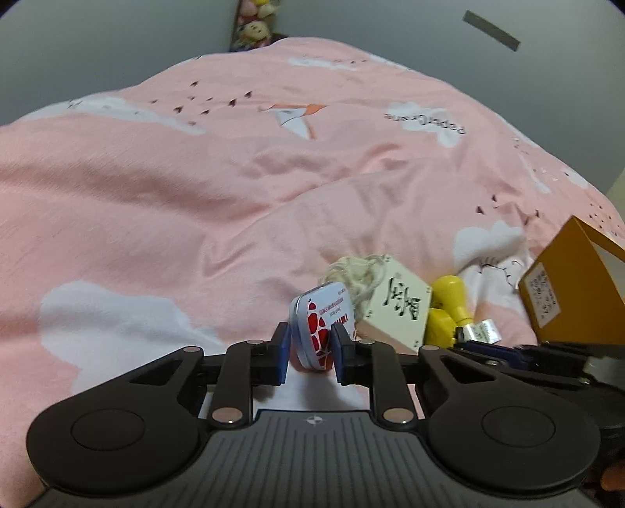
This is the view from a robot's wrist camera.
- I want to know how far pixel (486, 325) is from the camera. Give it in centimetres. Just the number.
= 22.5
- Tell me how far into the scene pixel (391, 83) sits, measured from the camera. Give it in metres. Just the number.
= 0.547
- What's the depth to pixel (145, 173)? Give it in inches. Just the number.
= 6.2
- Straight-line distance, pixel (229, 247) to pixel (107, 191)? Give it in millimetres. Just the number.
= 94
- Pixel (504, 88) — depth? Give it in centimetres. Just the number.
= 143.3
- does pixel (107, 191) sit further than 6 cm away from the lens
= yes
